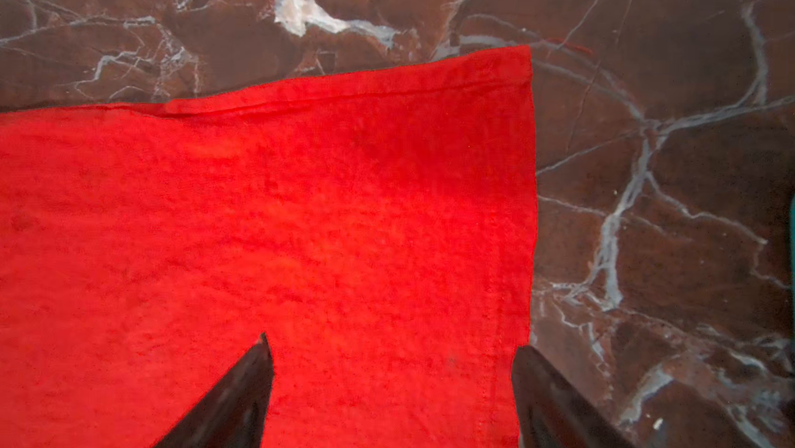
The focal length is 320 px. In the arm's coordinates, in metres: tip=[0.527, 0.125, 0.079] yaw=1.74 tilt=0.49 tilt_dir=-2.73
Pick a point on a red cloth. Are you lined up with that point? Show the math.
Red cloth: pixel (323, 212)
Spot straight below the gripper: (402, 286)
Offset right in the image ≈ -0.041 m
Offset up in the image ≈ 0.034 m
Image right, in the arm's axes = (cos(yaw), sin(yaw)) = (cos(1.74), sin(1.74)) = (-0.168, 0.986)
Image up, in the arm's axes = (-sin(yaw), cos(yaw)) = (-0.986, -0.168)
Move = offset right · image right + offset up · image up = -0.041 · (-0.168, 0.986) + 0.034 · (-0.986, -0.168) = (-0.027, -0.046) m
Target = tip + move = (0.527, 0.125) + (-0.027, -0.046) = (0.500, 0.079) m
Distance to move = √((-0.027)² + (-0.046)²) = 0.053 m
Lined up (within 0.02 m)? 0.053 ≥ 0.02, so no
